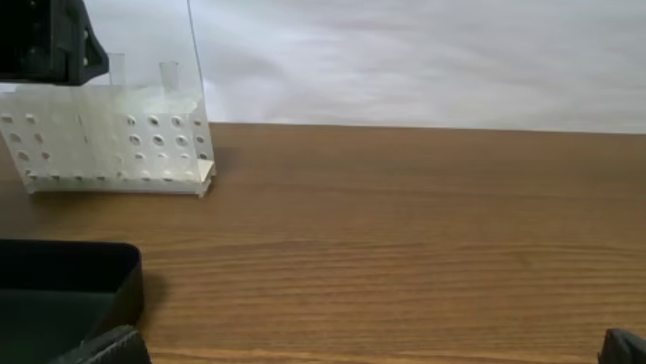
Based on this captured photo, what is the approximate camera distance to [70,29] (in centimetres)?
36.5

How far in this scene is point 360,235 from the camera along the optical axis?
0.417 meters

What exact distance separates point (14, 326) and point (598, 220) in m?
0.493

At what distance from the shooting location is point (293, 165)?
1.763 feet

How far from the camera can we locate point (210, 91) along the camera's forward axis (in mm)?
630

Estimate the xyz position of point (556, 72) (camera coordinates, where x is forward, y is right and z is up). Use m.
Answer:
(0.574, 0.300, 0.141)

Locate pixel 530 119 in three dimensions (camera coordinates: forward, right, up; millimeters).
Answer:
(609, 283, 85)

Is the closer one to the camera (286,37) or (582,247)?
(582,247)

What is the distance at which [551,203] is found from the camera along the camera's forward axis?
1.487 ft

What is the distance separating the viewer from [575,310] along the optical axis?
32.4 centimetres

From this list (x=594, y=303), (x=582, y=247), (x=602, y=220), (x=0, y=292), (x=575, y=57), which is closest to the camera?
(x=594, y=303)

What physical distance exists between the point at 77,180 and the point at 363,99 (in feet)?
1.118

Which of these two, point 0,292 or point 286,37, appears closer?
point 0,292

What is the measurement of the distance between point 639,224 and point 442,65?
0.973 feet

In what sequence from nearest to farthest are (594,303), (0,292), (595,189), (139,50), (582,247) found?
1. (594,303)
2. (0,292)
3. (582,247)
4. (595,189)
5. (139,50)

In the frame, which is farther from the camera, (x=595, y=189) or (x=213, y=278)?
(x=595, y=189)

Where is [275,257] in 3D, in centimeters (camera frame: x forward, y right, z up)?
(39.3, -3.9, -6.4)

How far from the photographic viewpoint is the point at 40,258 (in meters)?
0.349

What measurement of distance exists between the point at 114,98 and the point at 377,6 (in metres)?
0.306

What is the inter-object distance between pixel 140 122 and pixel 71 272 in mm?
155

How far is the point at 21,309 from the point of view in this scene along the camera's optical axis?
0.346m

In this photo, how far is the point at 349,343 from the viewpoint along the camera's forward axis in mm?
308

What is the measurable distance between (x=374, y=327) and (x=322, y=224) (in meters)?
0.135
